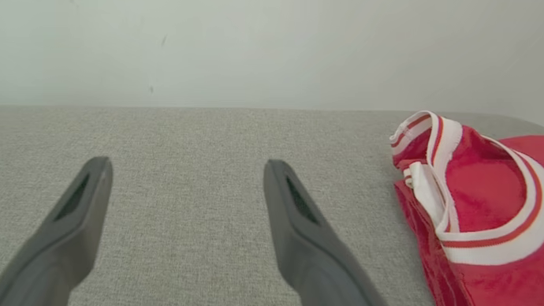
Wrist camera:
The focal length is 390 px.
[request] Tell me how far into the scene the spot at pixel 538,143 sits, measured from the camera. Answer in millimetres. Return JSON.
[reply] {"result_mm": 316}
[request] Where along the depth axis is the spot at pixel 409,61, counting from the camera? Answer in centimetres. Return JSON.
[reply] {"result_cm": 70.2}
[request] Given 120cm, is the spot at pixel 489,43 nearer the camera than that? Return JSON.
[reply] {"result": true}
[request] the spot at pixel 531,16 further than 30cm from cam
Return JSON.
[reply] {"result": true}
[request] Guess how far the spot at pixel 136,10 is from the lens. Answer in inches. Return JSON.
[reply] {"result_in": 23.8}
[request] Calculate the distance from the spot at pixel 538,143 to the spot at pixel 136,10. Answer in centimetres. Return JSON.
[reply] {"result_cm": 55.2}
